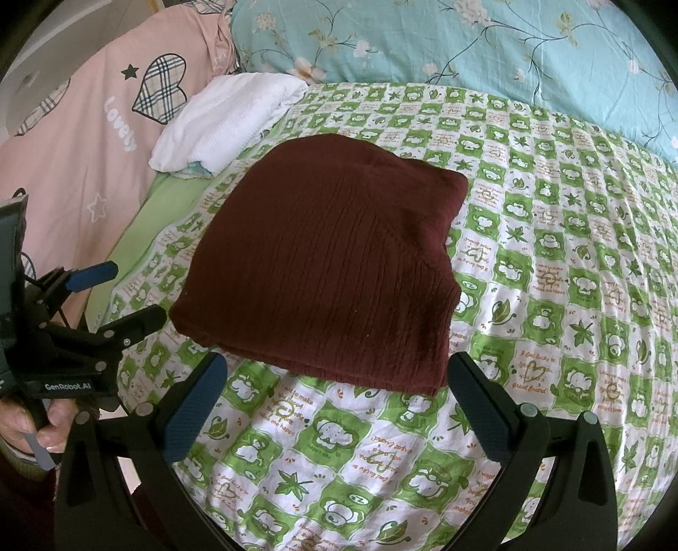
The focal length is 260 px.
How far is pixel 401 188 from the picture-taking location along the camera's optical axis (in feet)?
0.689

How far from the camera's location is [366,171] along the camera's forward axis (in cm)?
22.7

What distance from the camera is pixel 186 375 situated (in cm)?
20.9

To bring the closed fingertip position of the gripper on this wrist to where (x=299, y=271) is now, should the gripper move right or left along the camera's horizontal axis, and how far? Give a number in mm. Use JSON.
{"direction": "left", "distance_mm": 26}

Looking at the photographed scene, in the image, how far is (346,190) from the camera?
0.205 metres

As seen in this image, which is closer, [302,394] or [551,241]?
[302,394]

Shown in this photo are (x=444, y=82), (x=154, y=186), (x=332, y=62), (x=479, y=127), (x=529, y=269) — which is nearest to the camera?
(x=529, y=269)

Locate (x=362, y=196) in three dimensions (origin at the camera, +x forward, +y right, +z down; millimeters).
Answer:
(200, 21, -66)

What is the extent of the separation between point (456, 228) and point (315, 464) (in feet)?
0.786

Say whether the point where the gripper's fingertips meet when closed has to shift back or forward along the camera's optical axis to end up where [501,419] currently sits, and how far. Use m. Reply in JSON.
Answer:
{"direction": "back", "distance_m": 0.072}

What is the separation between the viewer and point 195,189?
431 mm

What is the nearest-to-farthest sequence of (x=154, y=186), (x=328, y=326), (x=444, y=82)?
(x=328, y=326) → (x=444, y=82) → (x=154, y=186)

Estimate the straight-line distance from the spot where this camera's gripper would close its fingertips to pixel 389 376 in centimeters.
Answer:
3.9

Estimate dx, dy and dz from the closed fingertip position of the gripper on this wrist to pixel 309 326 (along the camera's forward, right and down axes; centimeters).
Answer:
(2.9, -1.8, -0.7)

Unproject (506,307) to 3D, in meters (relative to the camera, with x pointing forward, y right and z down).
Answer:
(0.184, 0.143, 0.024)

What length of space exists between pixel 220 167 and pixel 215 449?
451 millimetres

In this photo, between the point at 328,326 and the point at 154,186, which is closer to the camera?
the point at 328,326

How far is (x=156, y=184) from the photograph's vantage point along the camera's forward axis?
1.666 feet

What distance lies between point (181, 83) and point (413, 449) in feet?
2.713

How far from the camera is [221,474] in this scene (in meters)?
0.148

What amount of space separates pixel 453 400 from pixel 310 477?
0.375 ft

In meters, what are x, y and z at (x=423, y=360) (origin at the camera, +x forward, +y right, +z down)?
(0.139, 0.050, 0.047)

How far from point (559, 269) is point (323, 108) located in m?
0.492

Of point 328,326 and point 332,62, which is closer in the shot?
point 328,326

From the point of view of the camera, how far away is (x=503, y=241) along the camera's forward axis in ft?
0.722

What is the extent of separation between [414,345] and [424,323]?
0.048ft

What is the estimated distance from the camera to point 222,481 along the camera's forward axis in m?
0.146
